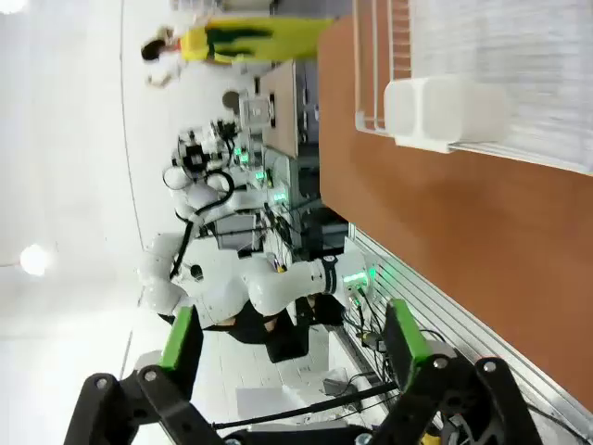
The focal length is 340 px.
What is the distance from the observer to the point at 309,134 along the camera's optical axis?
7.217ft

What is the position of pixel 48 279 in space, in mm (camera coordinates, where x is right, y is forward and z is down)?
(-4076, 4412, 828)

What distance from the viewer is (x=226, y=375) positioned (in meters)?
3.32

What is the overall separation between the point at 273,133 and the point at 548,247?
7.807 ft

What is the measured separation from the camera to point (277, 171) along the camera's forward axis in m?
2.44

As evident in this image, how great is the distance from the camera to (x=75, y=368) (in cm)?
310.4

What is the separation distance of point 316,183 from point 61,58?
465.6 cm

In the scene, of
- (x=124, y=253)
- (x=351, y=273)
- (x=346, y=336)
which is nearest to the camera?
(x=351, y=273)

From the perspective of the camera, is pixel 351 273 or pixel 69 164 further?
pixel 69 164

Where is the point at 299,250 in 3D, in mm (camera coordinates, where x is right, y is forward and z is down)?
(16, 2263, 147)

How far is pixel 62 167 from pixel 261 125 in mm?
3691

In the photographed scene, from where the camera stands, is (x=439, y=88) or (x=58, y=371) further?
(x=58, y=371)

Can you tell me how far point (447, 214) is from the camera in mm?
560

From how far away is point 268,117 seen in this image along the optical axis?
8.432ft

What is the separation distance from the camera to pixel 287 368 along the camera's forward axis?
3.39 m

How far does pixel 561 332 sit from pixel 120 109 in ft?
17.75

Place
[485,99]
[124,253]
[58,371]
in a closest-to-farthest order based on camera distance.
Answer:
[485,99] < [58,371] < [124,253]

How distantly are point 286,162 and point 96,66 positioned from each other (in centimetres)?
407.7

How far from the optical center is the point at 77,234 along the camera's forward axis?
4.51 metres

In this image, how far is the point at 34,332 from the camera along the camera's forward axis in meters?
3.52

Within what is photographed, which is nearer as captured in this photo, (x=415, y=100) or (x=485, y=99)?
(x=485, y=99)

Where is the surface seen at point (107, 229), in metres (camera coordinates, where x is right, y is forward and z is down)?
(-2.960, 4.698, 0.008)

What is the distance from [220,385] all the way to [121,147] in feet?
12.00
